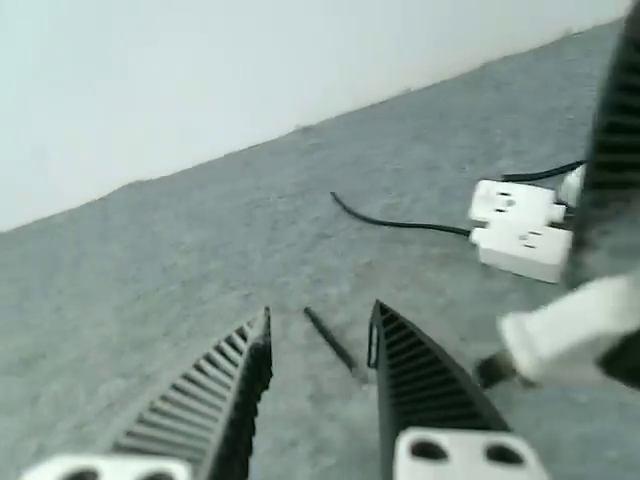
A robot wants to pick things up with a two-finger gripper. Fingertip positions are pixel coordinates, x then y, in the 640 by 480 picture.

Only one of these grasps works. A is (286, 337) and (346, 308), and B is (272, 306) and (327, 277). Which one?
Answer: A

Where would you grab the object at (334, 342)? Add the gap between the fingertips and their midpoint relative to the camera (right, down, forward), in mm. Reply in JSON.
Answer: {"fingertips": [[292, 341], [345, 315]], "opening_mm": 37, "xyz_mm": [1, 54, 282]}

